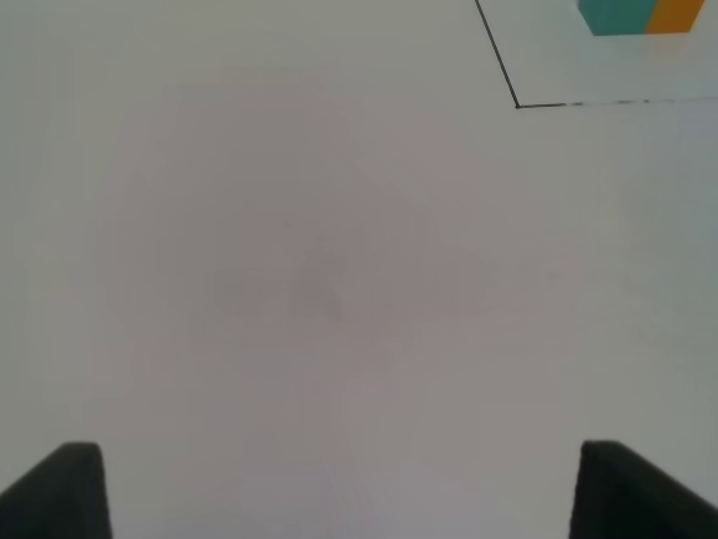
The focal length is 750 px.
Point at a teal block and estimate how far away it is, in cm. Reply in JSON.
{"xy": [614, 8], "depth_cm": 54.1}
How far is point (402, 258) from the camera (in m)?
0.426
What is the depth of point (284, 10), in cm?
55.8
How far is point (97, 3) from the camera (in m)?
0.554
